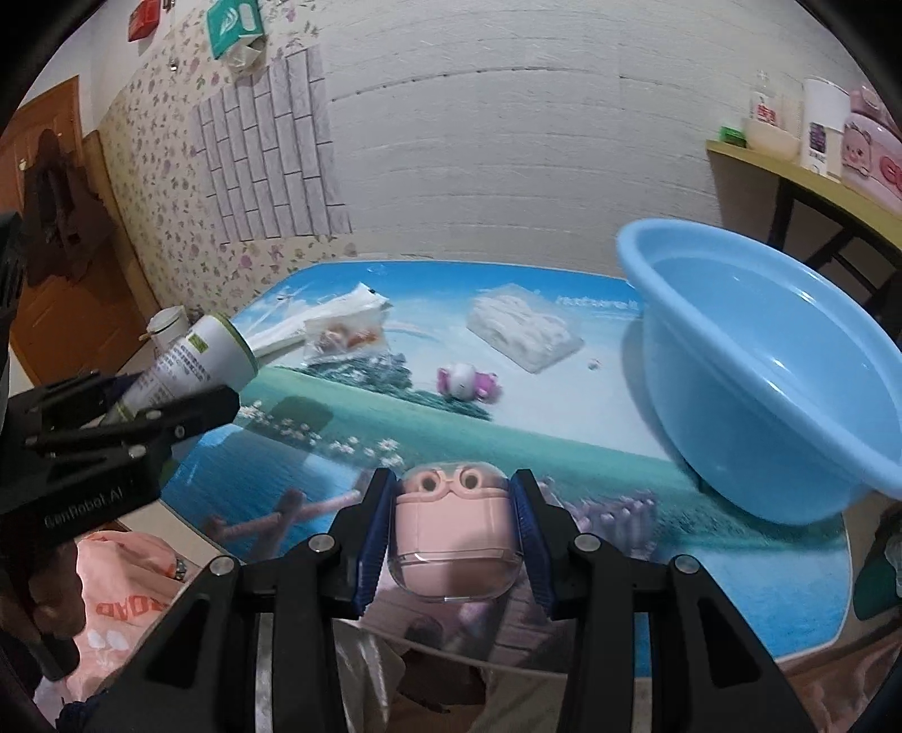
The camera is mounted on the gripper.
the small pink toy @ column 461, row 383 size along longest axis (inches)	1.5
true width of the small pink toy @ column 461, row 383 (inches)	0.9
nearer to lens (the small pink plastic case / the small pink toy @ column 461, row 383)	small pink plastic case
